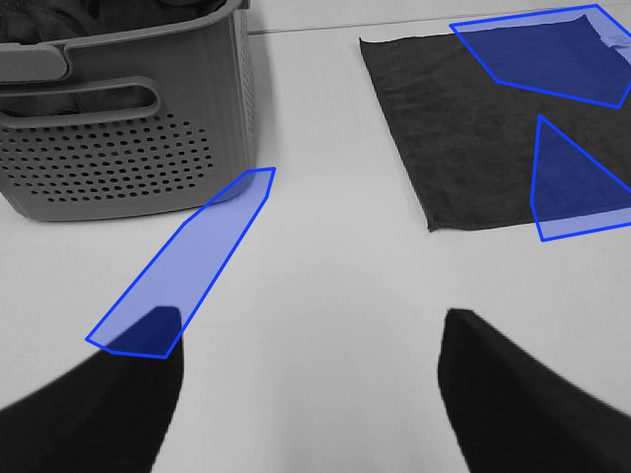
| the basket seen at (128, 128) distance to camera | 37.8 centimeters |
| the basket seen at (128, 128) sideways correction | left: 13.9 centimeters |
